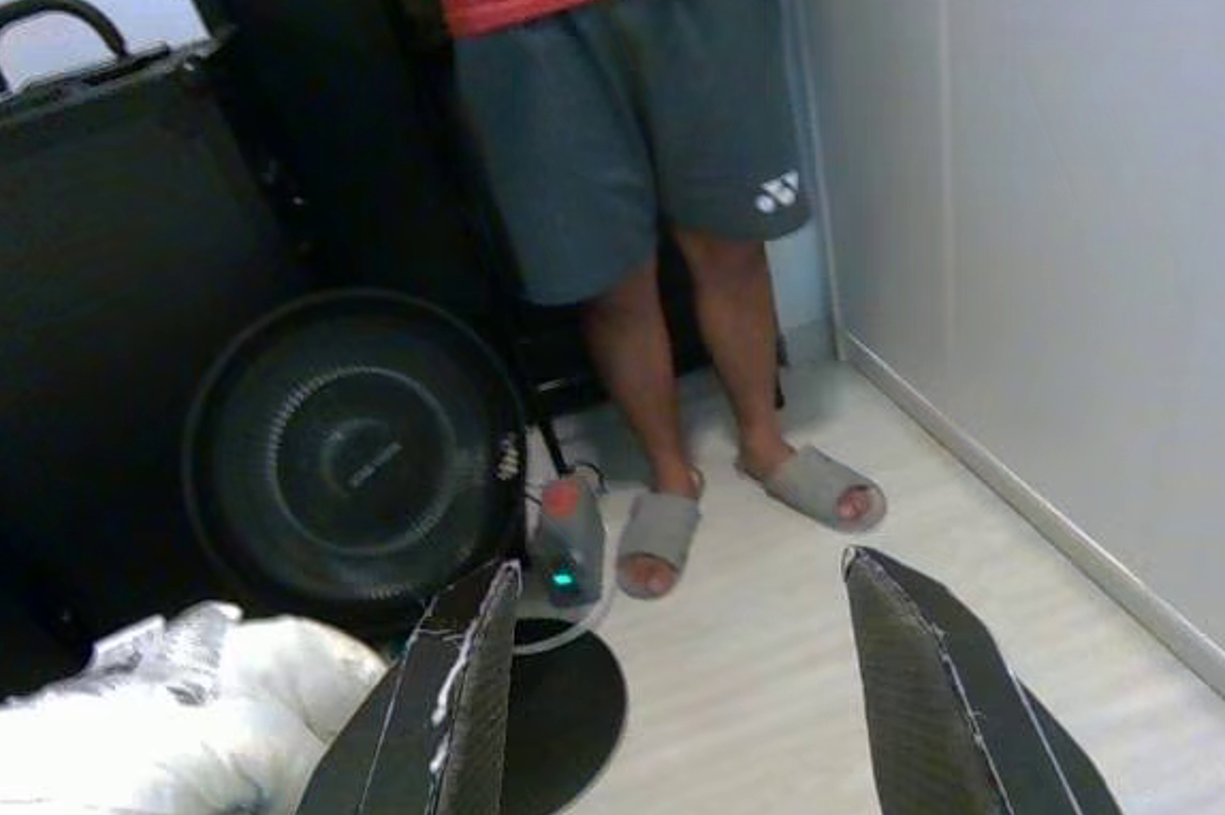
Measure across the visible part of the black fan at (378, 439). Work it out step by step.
True size ≈ 33.1 cm
Endpoints: (220, 563), (492, 352)
Apparent size = √((492 − 220)² + (563 − 352)²) = 344 px
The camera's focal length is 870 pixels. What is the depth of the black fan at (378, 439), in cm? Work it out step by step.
Distance from the camera = focal length × true size ÷ apparent size = 870 × 33.1 ÷ 344 = 83.7 cm
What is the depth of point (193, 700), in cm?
58.4
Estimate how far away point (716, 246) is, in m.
1.104
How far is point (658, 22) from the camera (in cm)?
89.0
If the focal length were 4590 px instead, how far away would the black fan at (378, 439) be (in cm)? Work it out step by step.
Distance from the camera = focal length × true size ÷ apparent size = 4590 × 33.1 ÷ 344 = 441.7 cm
